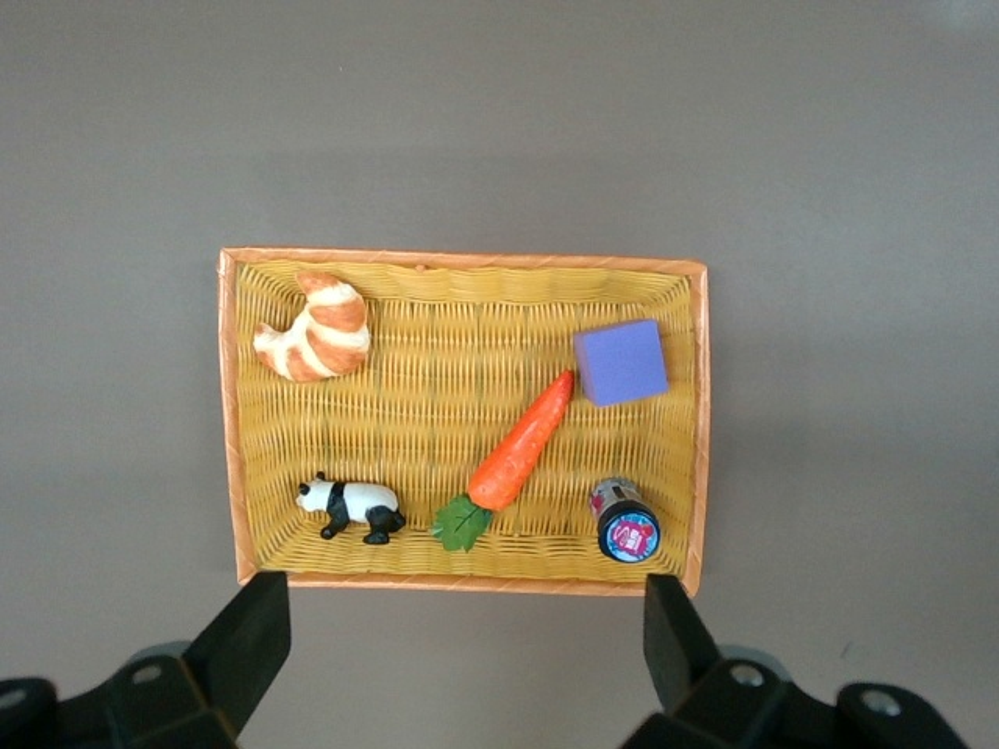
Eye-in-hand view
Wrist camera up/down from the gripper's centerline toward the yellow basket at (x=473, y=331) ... Up.
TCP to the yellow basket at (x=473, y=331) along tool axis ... 39.1 cm.
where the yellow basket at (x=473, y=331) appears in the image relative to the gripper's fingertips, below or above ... Above.
